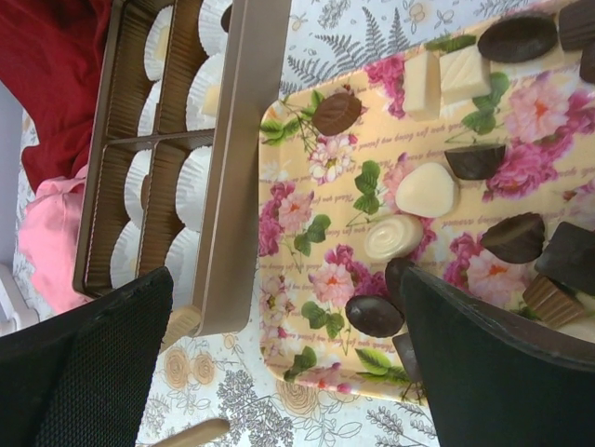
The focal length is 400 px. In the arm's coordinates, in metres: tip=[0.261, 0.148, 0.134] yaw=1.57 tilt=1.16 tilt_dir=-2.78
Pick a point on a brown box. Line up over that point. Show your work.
Brown box: at (238, 256)
Where the gripper would land: (419, 281)
Gap right in the picture ≈ -0.139 m
Gap up in the picture ≈ 0.022 m
Picture right, in the arm's axes = (cos(yaw), sin(yaw)) = (cos(1.57), sin(1.57)) = (0.001, 1.000)
Picture up, in the arm's axes = (-sin(yaw), cos(yaw)) = (-1.000, 0.001)
Move = gap right × picture right + gap up × picture up = -0.139 × (0.001, 1.000) + 0.022 × (-1.000, 0.001) = (-0.022, -0.139) m
Target = tip + move = (0.261, 0.148) + (-0.022, -0.139) = (0.239, 0.009) m
Distance to move = √((-0.022)² + (-0.139)²) = 0.141 m
Lined up before moving (within 0.02 m)? 0.141 ≥ 0.02, so no
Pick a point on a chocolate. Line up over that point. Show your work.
Chocolate: at (577, 261)
Where the gripper would land: (419, 281)
Gap right in the picture ≈ 0.083 m
Gap up in the picture ≈ 0.008 m
Picture right, in the arm's axes = (cos(yaw), sin(yaw)) = (cos(1.57), sin(1.57)) = (0.001, 1.000)
Picture up, in the arm's axes = (-sin(yaw), cos(yaw)) = (-1.000, 0.001)
Move = gap right × picture right + gap up × picture up = 0.083 × (0.001, 1.000) + 0.008 × (-1.000, 0.001) = (-0.008, 0.083) m
Target = tip + move = (0.261, 0.148) + (-0.008, 0.083) = (0.253, 0.231) m
Distance to move = √((-0.008)² + 0.083²) = 0.083 m
Lined up before moving (within 0.02 m)? 0.083 ≥ 0.02, so no
